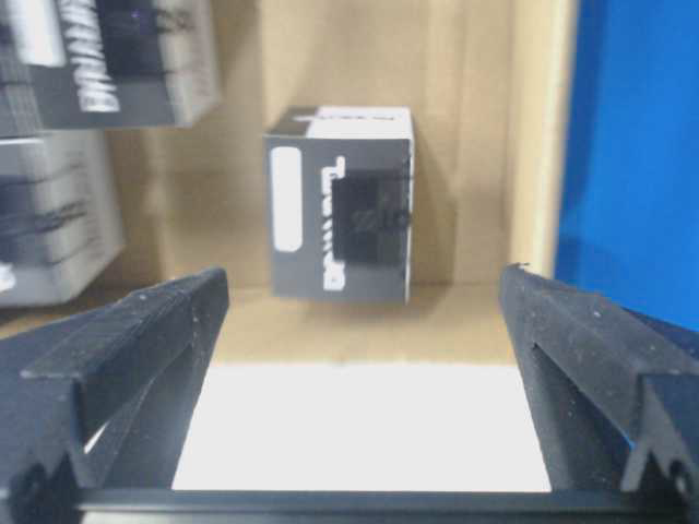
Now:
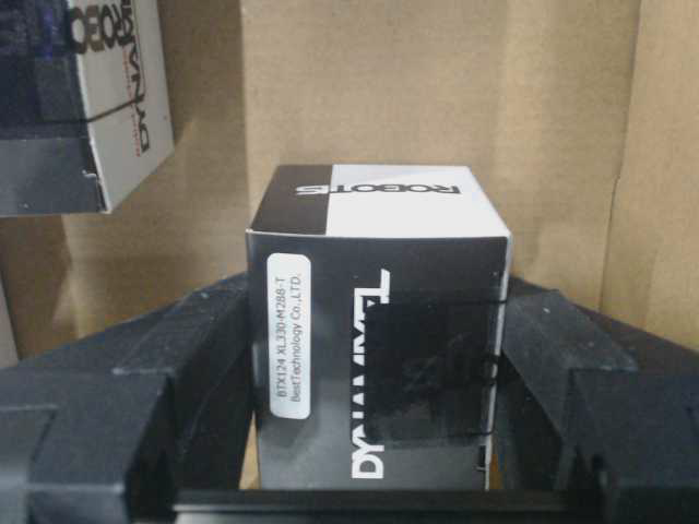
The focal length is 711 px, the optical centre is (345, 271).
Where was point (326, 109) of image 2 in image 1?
[315, 71]
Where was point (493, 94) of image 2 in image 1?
[420, 59]
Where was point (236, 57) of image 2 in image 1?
[259, 40]
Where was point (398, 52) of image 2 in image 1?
[359, 34]
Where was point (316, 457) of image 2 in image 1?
[303, 271]
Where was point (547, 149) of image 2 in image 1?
[458, 93]
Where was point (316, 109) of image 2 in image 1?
[309, 71]
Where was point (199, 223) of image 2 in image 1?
[237, 147]
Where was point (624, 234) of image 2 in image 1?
[508, 147]
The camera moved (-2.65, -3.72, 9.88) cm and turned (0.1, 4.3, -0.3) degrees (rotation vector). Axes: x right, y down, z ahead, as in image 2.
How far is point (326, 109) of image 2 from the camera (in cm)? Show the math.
Match in image 1: (315, 71)
Lens distortion: small
Without the rotation = (315, 71) rotated by (-0.1, -4.3, 0.3) degrees = (262, 71)
Shift in x = 262 - 326 = -64 px
Pixels from centre = 262 - 345 = -83 px
Depth = (focal length * move right - pixels from centre * move ahead) / shift = (711 * (-2.65) - (-83) * 9.88) / (-64) = (-1884.15 - (-820.04)) / (-64) = -1064.11 / (-64) = 16.6 cm
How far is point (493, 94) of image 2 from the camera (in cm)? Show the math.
Match in image 1: (420, 59)
Lens distortion: small
Without the rotation = (420, 59) rotated by (-0.1, -4.3, 0.3) degrees = (367, 62)
Shift in x = 367 - 493 = -126 px
Pixels from centre = 367 - 345 = 22 px
Depth = (focal length * move right - pixels from centre * move ahead) / shift = (711 * (-2.65) - 22 * 9.88) / (-126) = (-1884.15 - 217.36) / (-126) = -2101.51 / (-126) = 16.7 cm
